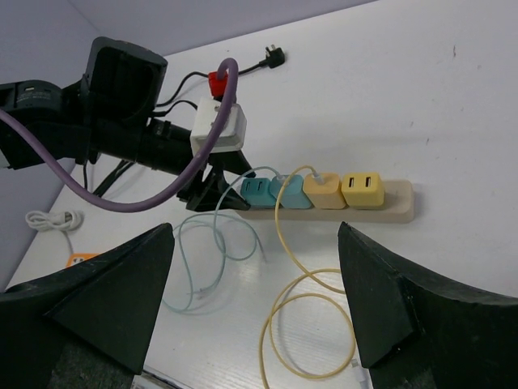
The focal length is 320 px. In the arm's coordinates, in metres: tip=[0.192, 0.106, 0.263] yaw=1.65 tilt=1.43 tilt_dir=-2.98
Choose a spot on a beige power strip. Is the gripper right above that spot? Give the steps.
Beige power strip: pixel (396, 210)
Where the gripper would land: (373, 317)
Offset right in the image ≈ 0.051 m
Offset up in the image ≈ 0.106 m
Image right, in the arm's axes = (cos(yaw), sin(yaw)) = (cos(1.65), sin(1.65)) = (-0.079, 0.997)
Image up, in the arm's axes = (-sin(yaw), cos(yaw)) = (-0.997, -0.079)
Move = offset right × image right + offset up × image up = 0.051 × (-0.079, 0.997) + 0.106 × (-0.997, -0.079) = (-0.110, 0.042) m
Target = tip + move = (0.192, 0.106) + (-0.110, 0.042) = (0.082, 0.148) m
Distance to move = √((-0.110)² + 0.042²) = 0.118 m
Lined up (within 0.02 m)? 0.118 ≥ 0.02, so no
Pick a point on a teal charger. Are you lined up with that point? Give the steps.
Teal charger: pixel (294, 198)
Where the gripper would land: (373, 317)
Offset right in the image ≈ -0.061 m
Offset up in the image ≈ 0.133 m
Image right, in the arm's axes = (cos(yaw), sin(yaw)) = (cos(1.65), sin(1.65)) = (-0.079, 0.997)
Image up, in the arm's axes = (-sin(yaw), cos(yaw)) = (-0.997, -0.079)
Move = offset right × image right + offset up × image up = -0.061 × (-0.079, 0.997) + 0.133 × (-0.997, -0.079) = (-0.128, -0.071) m
Target = tip + move = (0.192, 0.106) + (-0.128, -0.071) = (0.064, 0.035) m
Distance to move = √((-0.128)² + (-0.071)²) = 0.146 m
Lined up (within 0.02 m)? 0.146 ≥ 0.02, so no
